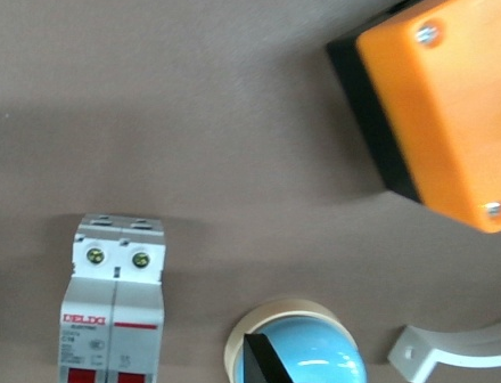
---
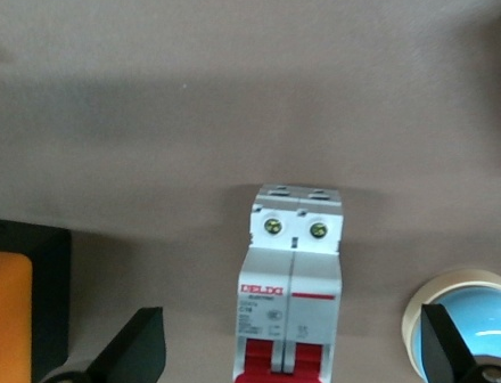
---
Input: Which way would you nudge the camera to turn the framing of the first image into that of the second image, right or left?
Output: left
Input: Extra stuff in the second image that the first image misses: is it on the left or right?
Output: left
